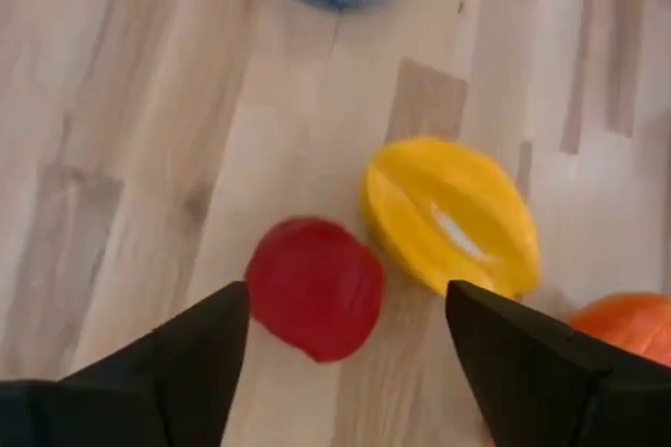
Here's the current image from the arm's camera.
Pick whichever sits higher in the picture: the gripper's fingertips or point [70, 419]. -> the gripper's fingertips
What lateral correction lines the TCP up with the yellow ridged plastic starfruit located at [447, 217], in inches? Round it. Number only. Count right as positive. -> 2
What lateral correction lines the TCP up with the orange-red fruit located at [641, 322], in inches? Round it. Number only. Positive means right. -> 6
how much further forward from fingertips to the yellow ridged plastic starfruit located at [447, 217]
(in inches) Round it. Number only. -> 3
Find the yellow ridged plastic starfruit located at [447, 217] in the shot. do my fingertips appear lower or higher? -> lower
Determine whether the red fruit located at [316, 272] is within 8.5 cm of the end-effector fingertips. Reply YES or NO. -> YES
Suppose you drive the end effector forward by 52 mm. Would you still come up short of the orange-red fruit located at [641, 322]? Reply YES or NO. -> YES
